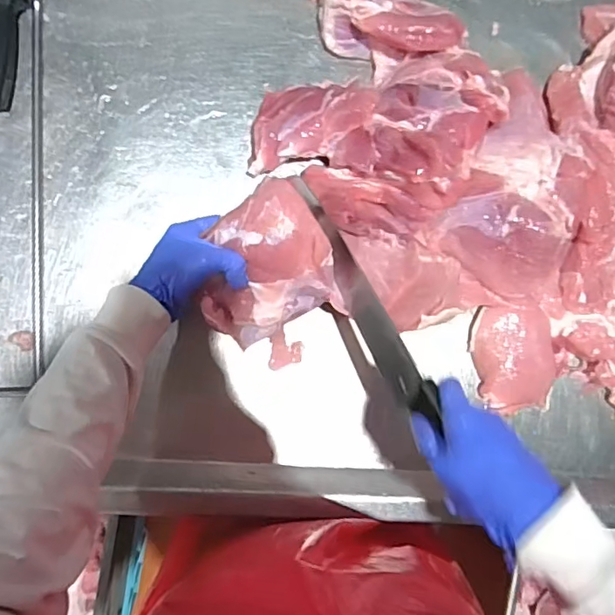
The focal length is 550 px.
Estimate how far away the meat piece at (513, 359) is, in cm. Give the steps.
Endpoints: (508, 303), (508, 415)
Physical span ≈ 12.6 cm
Span in pixels = 415 - 303 = 112 px
Distance from the camera = focal length * physical span / span in pixels = 550 * 12.6 / 112 = 61.9 cm
